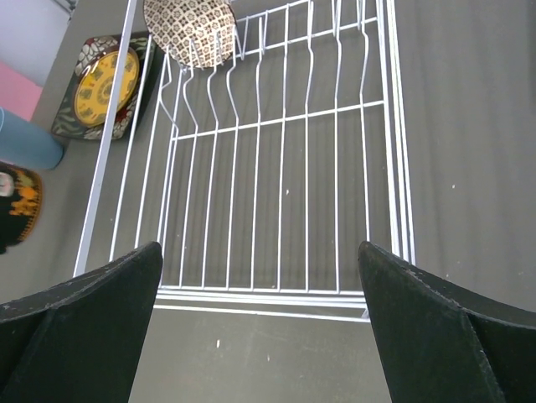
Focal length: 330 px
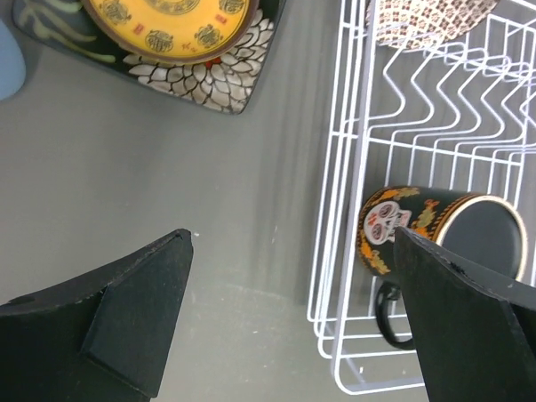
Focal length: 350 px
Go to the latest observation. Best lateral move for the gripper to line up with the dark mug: right.
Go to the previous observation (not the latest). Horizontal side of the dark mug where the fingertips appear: right
